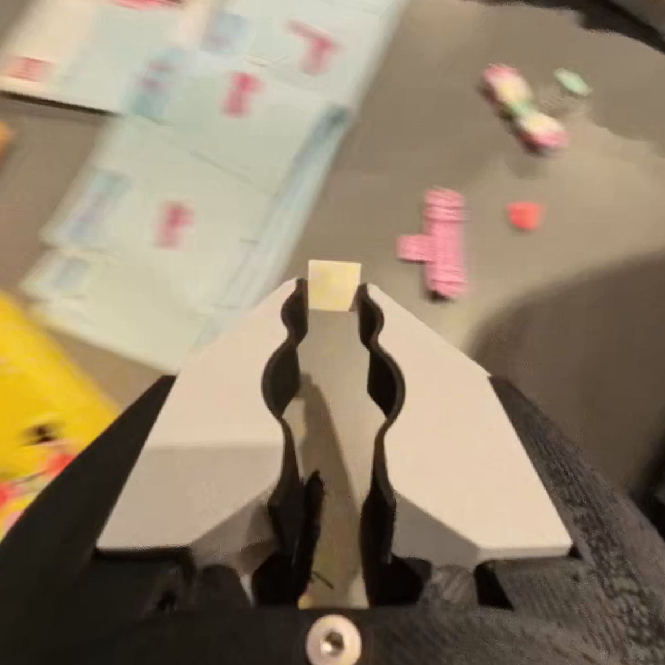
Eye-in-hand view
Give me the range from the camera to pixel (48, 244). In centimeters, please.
30.0 cm
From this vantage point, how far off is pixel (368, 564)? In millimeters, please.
238 mm
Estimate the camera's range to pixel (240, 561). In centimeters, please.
6.8 cm
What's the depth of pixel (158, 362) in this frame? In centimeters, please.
27.6 cm
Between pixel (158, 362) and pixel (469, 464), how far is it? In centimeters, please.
23.8 cm
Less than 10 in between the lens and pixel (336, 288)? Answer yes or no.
yes
